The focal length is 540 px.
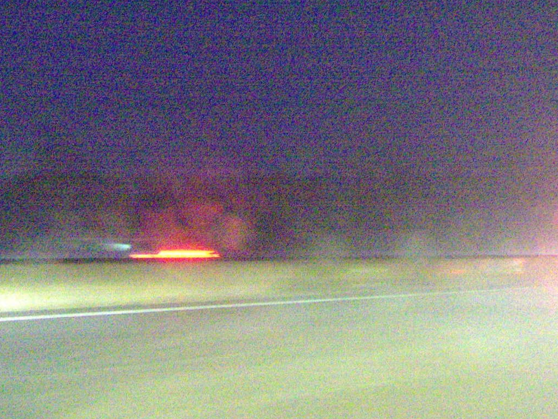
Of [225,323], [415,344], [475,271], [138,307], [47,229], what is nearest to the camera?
[415,344]

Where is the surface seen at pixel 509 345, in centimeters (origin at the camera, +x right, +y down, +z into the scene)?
(315, 179, 727)

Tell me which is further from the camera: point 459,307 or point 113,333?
point 459,307

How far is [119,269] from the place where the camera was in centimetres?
1054

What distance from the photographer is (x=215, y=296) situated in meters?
11.3

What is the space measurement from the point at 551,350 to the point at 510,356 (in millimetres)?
801

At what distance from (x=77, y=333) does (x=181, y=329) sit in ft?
4.78

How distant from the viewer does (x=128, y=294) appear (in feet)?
34.2

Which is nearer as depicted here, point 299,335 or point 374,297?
point 299,335

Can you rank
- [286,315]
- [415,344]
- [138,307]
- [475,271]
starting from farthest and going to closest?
[475,271]
[138,307]
[286,315]
[415,344]

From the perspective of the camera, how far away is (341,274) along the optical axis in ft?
43.7

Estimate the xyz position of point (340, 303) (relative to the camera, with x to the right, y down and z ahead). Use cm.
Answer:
(125, 184, 1091)

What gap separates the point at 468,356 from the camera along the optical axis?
6618 mm

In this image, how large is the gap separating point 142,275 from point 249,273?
2.38 meters

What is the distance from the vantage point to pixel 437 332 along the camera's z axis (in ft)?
26.1

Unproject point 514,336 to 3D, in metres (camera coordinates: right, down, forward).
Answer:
(3.48, 1.80, 7.87)

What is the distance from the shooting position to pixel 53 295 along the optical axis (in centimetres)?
974

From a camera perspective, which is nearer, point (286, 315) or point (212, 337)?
point (212, 337)

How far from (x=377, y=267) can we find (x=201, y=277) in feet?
16.1

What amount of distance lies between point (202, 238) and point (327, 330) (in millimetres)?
9990

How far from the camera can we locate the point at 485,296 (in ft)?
41.5

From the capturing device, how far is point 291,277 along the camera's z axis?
492 inches

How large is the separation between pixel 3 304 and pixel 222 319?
3868 mm
